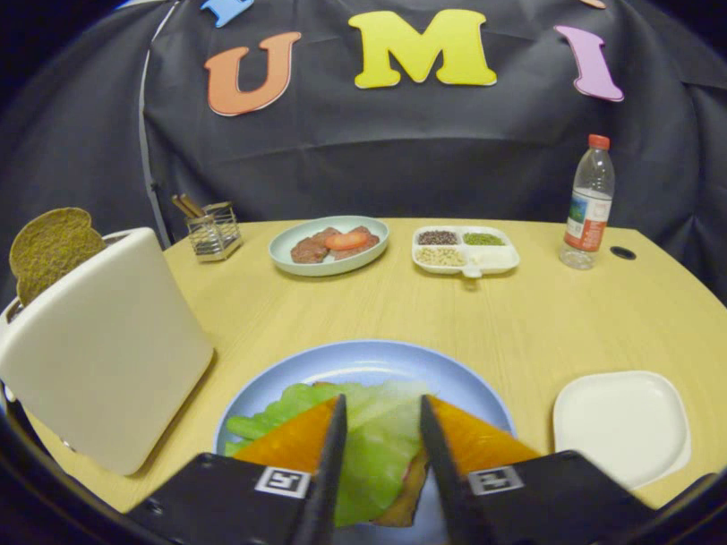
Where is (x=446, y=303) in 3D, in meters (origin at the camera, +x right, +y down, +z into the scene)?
(0.099, 0.043, 0.336)

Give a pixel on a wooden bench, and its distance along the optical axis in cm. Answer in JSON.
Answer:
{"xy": [526, 322], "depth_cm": 27.6}

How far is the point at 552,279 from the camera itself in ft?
1.132

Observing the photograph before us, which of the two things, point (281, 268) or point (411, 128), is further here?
point (411, 128)

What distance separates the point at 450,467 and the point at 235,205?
915mm

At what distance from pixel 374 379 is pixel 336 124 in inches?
27.37

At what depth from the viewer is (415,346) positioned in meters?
0.231

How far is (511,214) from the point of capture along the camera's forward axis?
2.242 ft

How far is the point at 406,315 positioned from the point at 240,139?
0.748 meters

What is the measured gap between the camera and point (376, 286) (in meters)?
0.394

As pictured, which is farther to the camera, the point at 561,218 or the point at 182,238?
the point at 182,238

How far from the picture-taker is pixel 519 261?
14.86 inches

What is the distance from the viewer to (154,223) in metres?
0.794

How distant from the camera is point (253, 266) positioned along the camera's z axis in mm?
499

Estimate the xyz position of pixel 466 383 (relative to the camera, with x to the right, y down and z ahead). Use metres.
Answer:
(0.077, 0.099, 0.196)

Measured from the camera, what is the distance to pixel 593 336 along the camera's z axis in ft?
0.755

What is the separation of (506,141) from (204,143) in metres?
0.864

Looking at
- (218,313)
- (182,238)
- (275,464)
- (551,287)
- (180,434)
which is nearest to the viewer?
(275,464)
